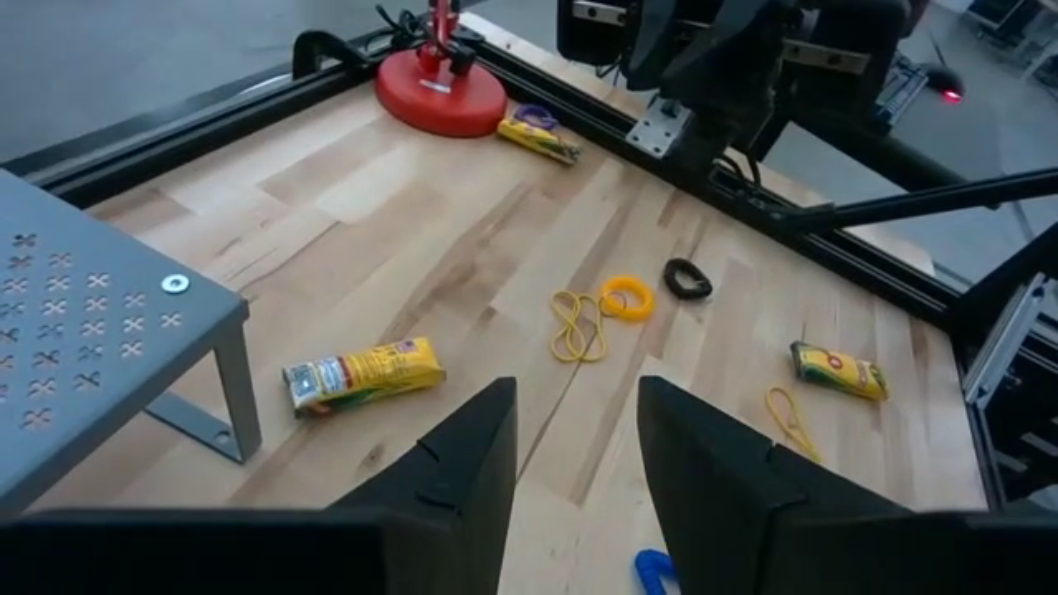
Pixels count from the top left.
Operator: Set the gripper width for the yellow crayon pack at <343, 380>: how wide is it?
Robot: 30 mm
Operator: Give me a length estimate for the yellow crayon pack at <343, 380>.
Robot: 90 mm
